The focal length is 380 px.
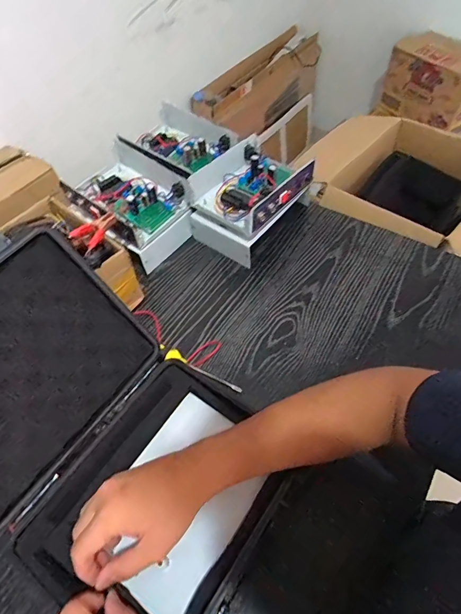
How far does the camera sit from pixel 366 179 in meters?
1.17

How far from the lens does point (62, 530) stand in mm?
412

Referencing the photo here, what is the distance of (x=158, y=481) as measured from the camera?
14.23 inches

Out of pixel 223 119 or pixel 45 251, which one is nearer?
pixel 45 251

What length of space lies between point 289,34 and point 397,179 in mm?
1121

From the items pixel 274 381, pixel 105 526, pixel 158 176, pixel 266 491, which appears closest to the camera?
pixel 105 526

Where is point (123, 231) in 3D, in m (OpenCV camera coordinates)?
(-0.186, -0.132, 0.663)

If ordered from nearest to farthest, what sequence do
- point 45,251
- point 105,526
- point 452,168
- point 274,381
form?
1. point 105,526
2. point 45,251
3. point 274,381
4. point 452,168

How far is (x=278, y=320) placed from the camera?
66.3 cm

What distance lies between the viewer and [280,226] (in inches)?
30.22

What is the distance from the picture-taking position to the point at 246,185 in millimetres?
736

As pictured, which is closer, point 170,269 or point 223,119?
point 170,269

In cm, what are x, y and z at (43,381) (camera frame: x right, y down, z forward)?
(-22.3, 8.9, 45.4)

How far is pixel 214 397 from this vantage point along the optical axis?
1.612 ft

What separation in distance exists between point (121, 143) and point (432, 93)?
1.49 m

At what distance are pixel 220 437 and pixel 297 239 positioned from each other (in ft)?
1.57

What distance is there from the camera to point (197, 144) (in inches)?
30.36

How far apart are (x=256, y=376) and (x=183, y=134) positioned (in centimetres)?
58.4

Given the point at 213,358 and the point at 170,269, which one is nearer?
the point at 213,358

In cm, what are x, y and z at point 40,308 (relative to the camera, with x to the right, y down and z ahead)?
(-22.5, 0.2, 45.0)

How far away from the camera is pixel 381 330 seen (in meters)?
0.64

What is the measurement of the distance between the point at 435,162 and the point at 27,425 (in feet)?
3.44

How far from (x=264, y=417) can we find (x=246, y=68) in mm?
1674
